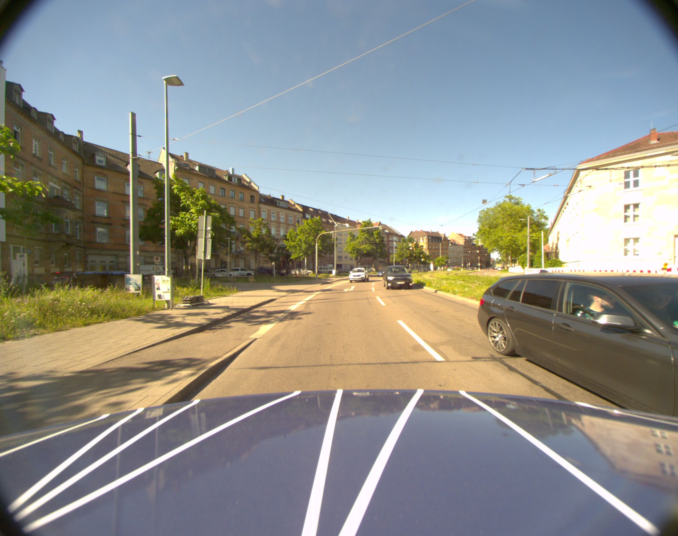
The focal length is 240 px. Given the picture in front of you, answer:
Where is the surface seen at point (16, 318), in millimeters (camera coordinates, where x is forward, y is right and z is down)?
(5548, -7546, 1118)

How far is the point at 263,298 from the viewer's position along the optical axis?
44.4 ft

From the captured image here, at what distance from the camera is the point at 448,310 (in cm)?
889

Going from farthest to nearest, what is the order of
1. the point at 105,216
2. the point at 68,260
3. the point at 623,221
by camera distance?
the point at 105,216
the point at 68,260
the point at 623,221

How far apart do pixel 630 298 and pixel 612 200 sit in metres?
35.4

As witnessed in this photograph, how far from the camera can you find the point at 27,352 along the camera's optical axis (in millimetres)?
4556

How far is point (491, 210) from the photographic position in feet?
186

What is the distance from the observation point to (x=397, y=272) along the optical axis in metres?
18.6

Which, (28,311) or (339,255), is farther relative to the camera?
(339,255)

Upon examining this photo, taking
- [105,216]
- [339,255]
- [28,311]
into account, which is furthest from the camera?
[339,255]

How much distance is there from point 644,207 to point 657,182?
2.43 m

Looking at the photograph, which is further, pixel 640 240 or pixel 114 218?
pixel 114 218

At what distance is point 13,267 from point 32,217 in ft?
49.8

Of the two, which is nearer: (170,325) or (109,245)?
(170,325)

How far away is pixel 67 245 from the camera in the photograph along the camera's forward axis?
89.0 ft

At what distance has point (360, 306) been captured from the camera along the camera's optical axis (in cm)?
1027

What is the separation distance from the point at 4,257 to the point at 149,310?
24636mm

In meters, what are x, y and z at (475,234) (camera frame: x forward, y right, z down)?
(55.86, 31.82, -8.39)

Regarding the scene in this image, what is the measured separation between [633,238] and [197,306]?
3932 centimetres

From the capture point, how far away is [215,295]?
1393 cm

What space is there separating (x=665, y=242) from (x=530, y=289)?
115ft

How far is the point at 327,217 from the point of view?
73.3 meters

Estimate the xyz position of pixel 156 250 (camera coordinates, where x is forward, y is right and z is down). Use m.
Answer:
(37.89, -29.30, -3.19)
